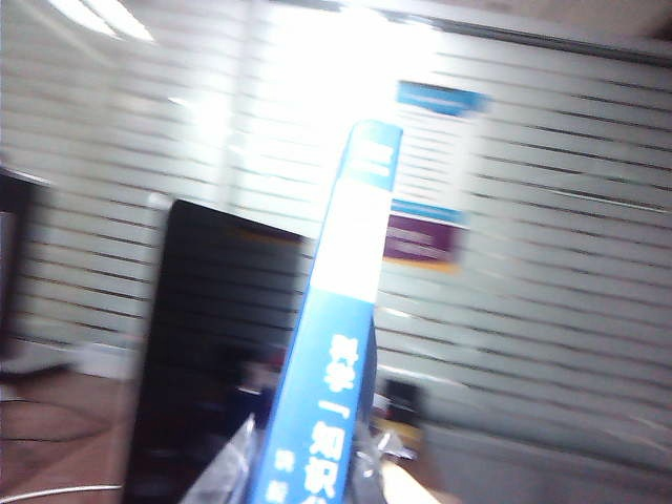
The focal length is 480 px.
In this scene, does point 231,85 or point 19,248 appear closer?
point 19,248

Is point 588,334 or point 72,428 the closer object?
point 72,428

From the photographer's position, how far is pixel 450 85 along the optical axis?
1550mm

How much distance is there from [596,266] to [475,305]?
40.2cm

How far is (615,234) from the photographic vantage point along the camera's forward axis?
1.520 m

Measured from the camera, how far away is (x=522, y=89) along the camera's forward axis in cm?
154.2

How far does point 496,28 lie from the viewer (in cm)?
154.3

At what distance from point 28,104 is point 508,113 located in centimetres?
158.7

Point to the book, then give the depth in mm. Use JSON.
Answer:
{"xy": [338, 336], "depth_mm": 97}

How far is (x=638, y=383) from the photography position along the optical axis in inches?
59.38

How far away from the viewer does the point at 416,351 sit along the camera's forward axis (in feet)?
5.043

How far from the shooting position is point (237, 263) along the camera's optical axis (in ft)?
2.031

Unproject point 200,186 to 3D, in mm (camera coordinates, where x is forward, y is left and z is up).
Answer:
(1579, 479, 221)

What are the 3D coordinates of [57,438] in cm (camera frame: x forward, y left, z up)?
(102.9, 61.9, -39.9)

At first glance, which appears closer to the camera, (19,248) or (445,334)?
(19,248)

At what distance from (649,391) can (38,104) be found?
7.197ft

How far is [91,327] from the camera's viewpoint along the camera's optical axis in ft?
5.100

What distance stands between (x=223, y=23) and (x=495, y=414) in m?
1.553
